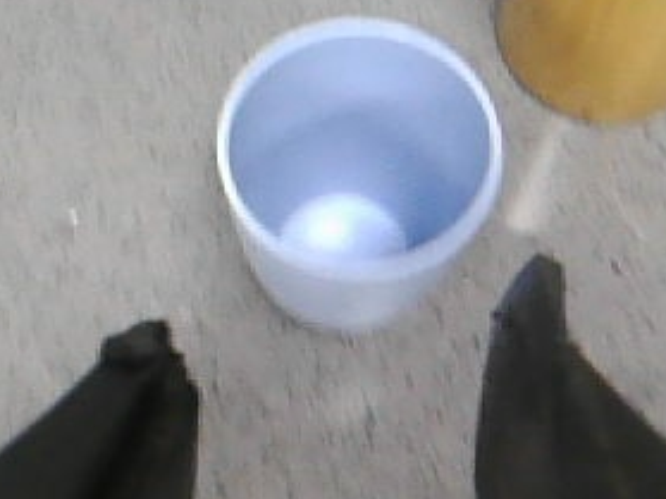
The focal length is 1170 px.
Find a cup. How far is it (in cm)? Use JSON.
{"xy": [356, 130], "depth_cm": 38.2}
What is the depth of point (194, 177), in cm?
42.7
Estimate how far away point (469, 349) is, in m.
0.41
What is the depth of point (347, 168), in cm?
40.4
